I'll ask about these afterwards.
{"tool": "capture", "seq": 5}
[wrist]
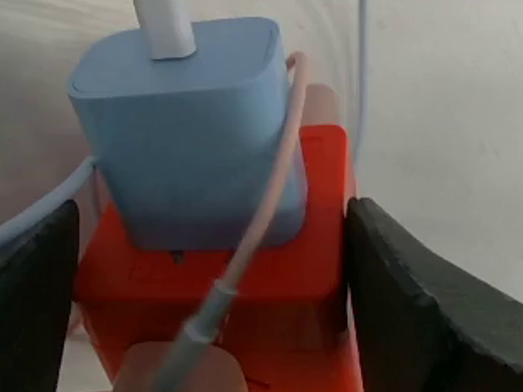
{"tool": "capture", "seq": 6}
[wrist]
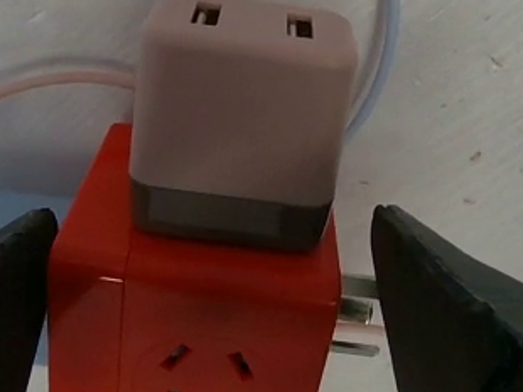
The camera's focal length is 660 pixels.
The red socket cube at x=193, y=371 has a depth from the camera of one hundred thirty-six millimetres.
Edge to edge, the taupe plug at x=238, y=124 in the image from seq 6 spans forty-one millimetres.
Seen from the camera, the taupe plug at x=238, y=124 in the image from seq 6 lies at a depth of one hundred twenty-six millimetres.
